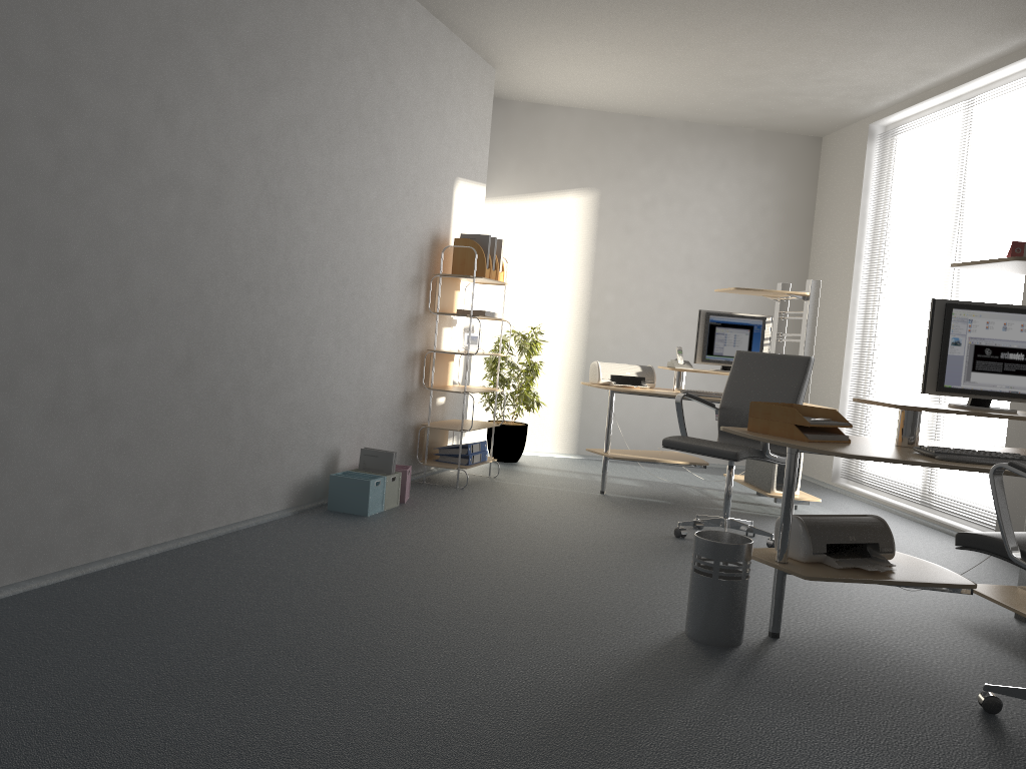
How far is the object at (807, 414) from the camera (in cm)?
339.2
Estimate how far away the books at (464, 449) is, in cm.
608.3
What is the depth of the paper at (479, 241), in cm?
598.1
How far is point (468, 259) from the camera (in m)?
5.905
